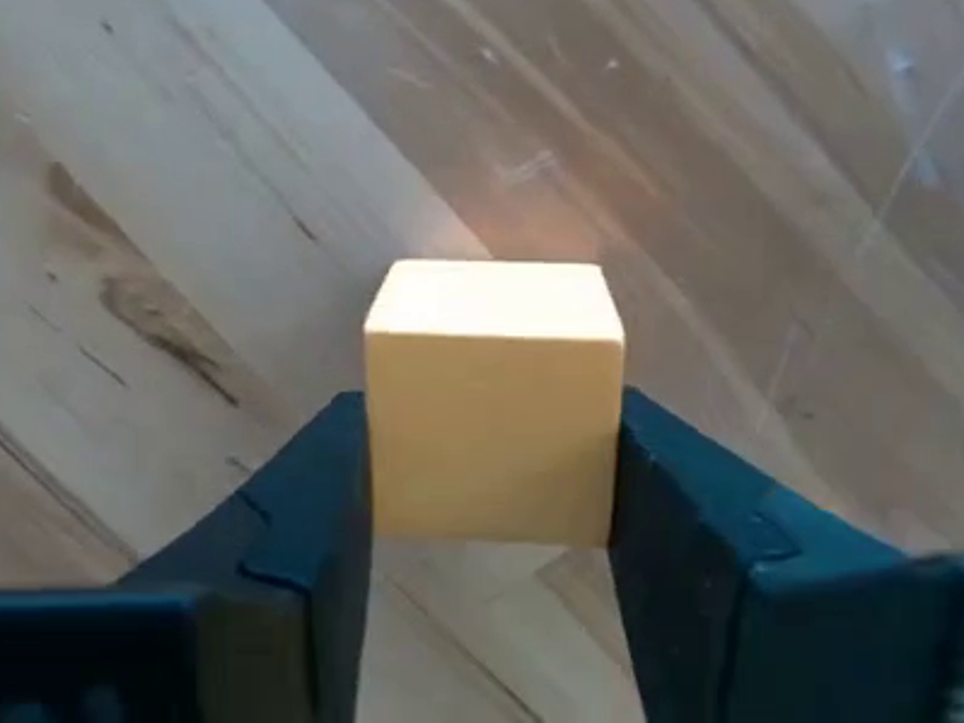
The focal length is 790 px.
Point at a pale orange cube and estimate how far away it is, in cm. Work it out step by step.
Position in the image: (494, 334)
Edge pixels: (368, 399), (619, 406)
Apparent size = √((619 - 368)² + (406 - 399)²) = 251 px
Actual size ≈ 3.0 cm
Depth = focal length · actual size / apparent size = 790 · 3.0 / 251 = 9.4 cm
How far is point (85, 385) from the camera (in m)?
0.141
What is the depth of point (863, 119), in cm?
10.5
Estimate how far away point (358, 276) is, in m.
0.125
